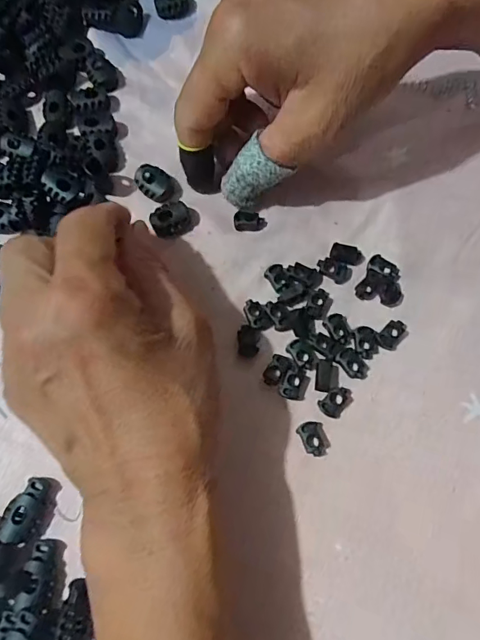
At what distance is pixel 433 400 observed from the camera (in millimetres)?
223

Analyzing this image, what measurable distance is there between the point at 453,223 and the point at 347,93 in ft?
0.33

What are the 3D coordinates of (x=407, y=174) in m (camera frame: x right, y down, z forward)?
(0.096, -0.083, 0.258)

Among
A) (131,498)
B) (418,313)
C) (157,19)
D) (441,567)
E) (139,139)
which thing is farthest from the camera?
(157,19)

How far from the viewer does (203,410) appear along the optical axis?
0.547 ft

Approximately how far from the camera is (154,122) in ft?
0.88

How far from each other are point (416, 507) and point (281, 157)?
17.5 centimetres

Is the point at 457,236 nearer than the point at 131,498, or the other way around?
the point at 131,498

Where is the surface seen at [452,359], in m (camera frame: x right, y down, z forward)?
(0.106, 0.020, 0.227)

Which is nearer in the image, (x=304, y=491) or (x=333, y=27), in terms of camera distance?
(x=333, y=27)

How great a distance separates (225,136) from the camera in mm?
251

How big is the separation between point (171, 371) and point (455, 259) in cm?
16.6

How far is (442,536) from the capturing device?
8.10 inches

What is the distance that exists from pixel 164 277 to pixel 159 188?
7.9 cm

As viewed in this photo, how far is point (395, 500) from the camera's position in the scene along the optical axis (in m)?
0.21

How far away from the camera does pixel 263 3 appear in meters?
0.18

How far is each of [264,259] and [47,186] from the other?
123 mm

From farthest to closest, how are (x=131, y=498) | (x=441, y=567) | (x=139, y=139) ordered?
(x=139, y=139), (x=441, y=567), (x=131, y=498)

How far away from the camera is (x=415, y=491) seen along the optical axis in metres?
0.21

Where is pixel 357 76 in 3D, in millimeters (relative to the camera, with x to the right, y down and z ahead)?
(48, -99, 182)

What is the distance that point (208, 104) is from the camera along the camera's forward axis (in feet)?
0.67

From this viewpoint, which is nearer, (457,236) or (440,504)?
(440,504)

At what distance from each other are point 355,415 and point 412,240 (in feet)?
0.32
